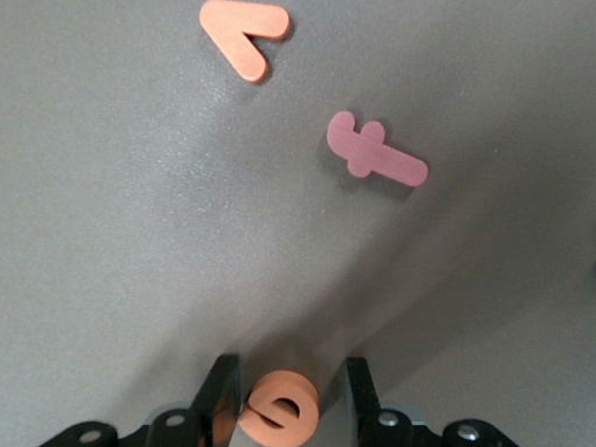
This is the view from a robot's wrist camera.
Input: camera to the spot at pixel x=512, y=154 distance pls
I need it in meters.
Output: around 0.137 meters
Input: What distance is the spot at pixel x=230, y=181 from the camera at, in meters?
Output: around 0.145 meters
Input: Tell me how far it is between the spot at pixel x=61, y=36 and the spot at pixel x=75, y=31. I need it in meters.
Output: around 0.005 meters
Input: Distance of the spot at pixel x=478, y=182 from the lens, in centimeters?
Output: around 14.0 centimeters
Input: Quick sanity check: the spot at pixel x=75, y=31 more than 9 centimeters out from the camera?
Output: yep
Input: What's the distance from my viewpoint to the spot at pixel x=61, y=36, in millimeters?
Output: around 140 millimeters
